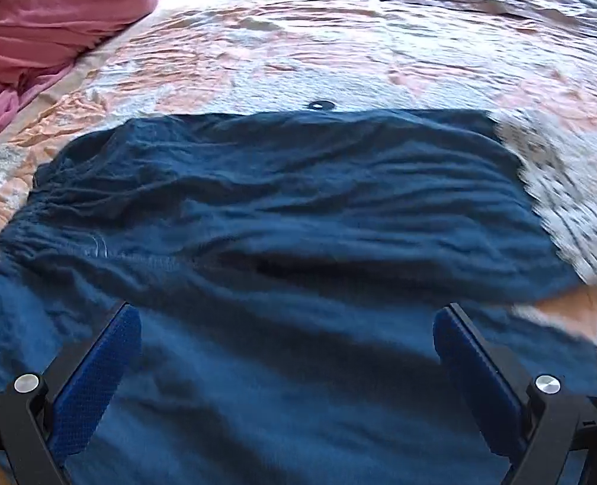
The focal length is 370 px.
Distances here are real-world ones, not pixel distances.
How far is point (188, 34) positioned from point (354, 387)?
0.672 meters

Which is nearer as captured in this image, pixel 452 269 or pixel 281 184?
pixel 452 269

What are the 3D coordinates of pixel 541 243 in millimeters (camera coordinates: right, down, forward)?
(175, 5, 221)

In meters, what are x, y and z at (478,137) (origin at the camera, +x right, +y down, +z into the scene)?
(0.160, -0.089, 0.283)

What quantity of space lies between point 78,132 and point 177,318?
0.323 m

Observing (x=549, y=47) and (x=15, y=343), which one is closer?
(x=15, y=343)

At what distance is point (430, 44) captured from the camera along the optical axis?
0.463 meters

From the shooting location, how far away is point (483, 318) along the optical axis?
0.184 m

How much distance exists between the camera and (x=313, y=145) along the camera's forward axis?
0.970ft

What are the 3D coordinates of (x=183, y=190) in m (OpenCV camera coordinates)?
(-0.085, -0.037, 0.259)

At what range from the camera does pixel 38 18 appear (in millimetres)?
483

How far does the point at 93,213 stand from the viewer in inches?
10.16

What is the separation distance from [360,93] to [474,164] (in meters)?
0.161

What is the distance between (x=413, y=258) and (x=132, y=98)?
41.8 centimetres

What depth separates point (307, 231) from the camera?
0.219 meters

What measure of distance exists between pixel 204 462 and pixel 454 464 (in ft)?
0.381

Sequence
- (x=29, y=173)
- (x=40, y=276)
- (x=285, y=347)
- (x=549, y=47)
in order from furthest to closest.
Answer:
(x=549, y=47) → (x=29, y=173) → (x=40, y=276) → (x=285, y=347)

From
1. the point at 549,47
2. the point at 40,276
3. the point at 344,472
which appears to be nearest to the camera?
the point at 344,472

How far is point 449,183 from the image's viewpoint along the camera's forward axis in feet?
0.832

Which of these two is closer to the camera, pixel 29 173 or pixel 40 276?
pixel 40 276

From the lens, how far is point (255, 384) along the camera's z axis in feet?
0.568

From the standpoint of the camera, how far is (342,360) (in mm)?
175

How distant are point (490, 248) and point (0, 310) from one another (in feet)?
1.095
